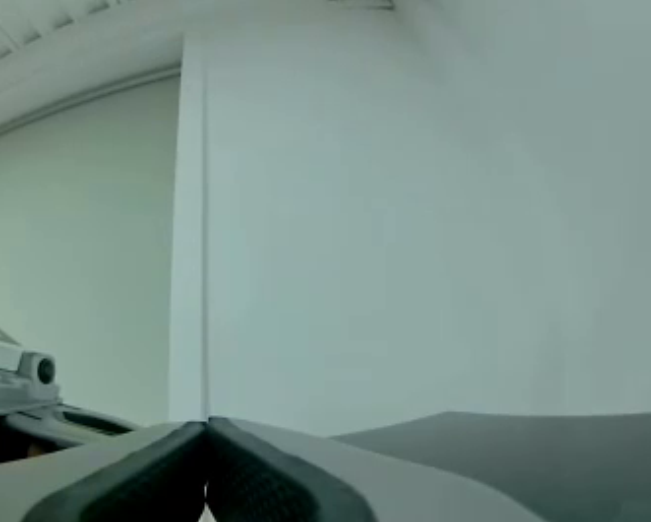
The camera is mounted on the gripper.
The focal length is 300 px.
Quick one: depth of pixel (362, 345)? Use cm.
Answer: 76.2 centimetres
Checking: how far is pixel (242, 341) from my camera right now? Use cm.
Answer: 73.6 centimetres
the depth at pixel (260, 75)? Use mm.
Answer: 1054 millimetres
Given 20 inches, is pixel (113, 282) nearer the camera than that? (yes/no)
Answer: no
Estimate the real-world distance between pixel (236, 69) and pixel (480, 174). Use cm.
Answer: 95.9 centimetres
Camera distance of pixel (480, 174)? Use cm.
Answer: 95.5 centimetres
